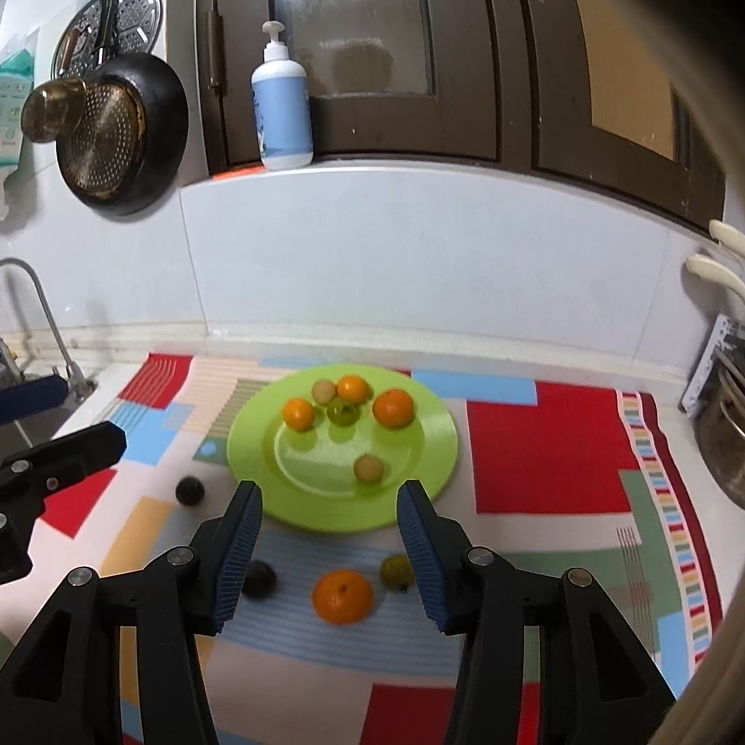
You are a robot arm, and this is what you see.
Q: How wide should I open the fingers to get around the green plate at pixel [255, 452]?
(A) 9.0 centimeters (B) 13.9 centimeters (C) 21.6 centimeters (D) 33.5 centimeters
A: (C) 21.6 centimeters
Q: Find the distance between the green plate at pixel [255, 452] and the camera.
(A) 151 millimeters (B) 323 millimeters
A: (B) 323 millimeters
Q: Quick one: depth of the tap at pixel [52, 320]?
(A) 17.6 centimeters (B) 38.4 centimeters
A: (B) 38.4 centimeters
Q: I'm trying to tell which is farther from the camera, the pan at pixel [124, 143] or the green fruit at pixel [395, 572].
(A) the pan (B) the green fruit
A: (A) the pan
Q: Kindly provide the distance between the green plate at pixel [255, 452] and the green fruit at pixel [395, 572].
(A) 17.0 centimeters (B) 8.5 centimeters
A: (A) 17.0 centimeters
